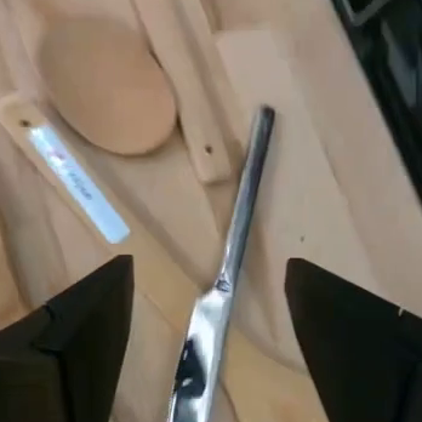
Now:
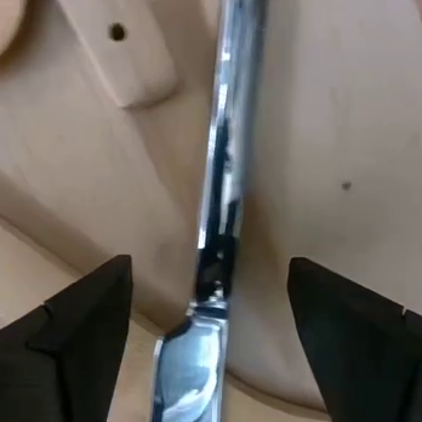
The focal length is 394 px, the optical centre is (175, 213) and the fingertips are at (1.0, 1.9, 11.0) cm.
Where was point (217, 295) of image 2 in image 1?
[227, 279]
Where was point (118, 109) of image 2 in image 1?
[201, 184]
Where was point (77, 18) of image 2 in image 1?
[192, 141]
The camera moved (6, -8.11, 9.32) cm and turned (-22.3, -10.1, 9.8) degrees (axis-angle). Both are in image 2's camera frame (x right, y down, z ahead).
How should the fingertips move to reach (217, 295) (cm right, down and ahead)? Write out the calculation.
Same point in image 1: (227, 279)
Lens distortion: small
Corrected for the turn = (227, 279) rotated by (22.3, 10.1, -9.8) degrees = (300, 107)
Disparity in y = 107 − 295 = -188 px
Pixels from centre = 107 − 213 = -106 px
Depth = (focal length × move down − pixels from centre × move ahead) / disparity = (394 × (-8.11) − (-106) × 9.32) / (-188) = (-3195.34 − (-987.92)) / (-188) = -2207.42 / (-188) = 11.7 cm
Right of the camera = (x − centre x) × depth / focal length = (217 − 175) × 11.7 / 394 = 1.2 cm
Down from the camera = (y − centre y) × depth / focal length = (295 − 213) × 11.7 / 394 = 2.4 cm
Offset = (right, down, depth) − fingertips = (1.2, 2.4, 11.7) − (1.0, 1.9, 11.0) = (0.2, 0.5, 0.7) cm
Between the fingers? maybe
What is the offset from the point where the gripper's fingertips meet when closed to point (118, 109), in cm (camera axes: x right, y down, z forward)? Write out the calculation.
Same point in image 1: (201, 184)
Lens distortion: small
Corrected for the turn = (201, 184) rotated by (22.3, 10.1, -9.8) degrees = (260, 2)
Disparity in x = 260 − 118 = 142 px
Pixels from centre = 260 − 175 = 85 px
Depth = (focal length × move right − pixels from centre × move ahead) / disparity = (394 × 6 − 85 × 9.32) / 142 = (2364 − 792.2) / 142 = 1571.8 / 142 = 11.1 cm
Right of the camera = (x − centre x) × depth / focal length = (118 − 175) × 11.1 / 394 = -1.6 cm
Down from the camera = (y − centre y) × depth / focal length = (109 − 213) × 11.1 / 394 = -2.9 cm
Offset = (right, down, depth) − fingertips = (-1.6, -2.9, 11.1) − (1.0, 1.9, 11.0) = (-2.6, -4.8, 0.1) cm
Between the fingers? no
